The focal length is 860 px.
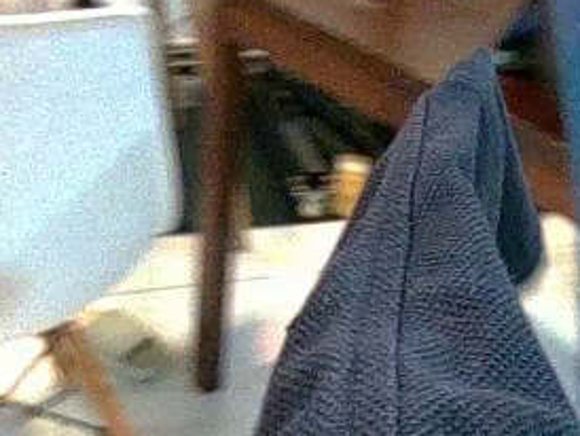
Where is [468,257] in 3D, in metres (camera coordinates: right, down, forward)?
(0.022, 0.005, 0.100)

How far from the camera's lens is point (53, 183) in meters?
0.885

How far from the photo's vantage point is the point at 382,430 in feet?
0.242

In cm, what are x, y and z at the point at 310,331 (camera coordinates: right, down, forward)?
(0.2, 1.3, 9.6)

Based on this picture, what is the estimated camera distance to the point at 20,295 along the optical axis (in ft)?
3.029

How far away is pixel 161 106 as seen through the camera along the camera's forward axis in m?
0.947

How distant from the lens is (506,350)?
87 millimetres

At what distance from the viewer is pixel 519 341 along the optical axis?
0.089m

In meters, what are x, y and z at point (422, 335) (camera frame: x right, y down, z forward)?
(0.014, 0.012, 0.087)

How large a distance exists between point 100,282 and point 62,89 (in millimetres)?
242

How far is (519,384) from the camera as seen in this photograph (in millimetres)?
82

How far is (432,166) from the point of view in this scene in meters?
0.121

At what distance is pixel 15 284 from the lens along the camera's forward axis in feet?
2.991
